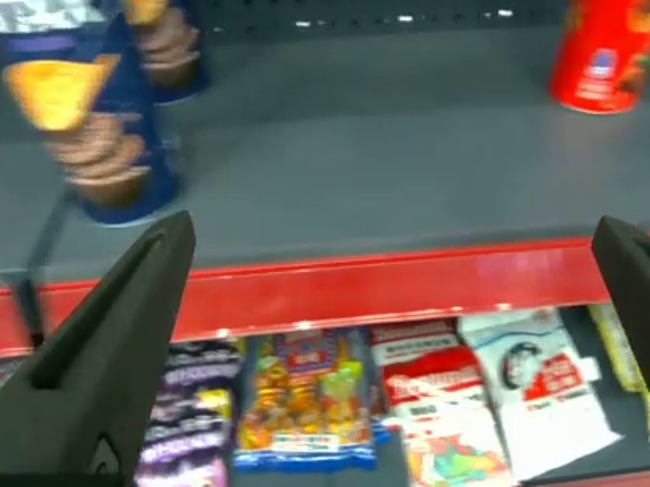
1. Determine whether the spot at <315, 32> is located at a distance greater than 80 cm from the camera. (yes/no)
no
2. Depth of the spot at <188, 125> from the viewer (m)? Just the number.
0.403
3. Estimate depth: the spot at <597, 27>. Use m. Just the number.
0.352
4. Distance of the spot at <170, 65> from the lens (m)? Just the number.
0.407
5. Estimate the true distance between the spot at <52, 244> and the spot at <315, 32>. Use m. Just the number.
0.321
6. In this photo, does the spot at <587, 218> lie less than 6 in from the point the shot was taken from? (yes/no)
no
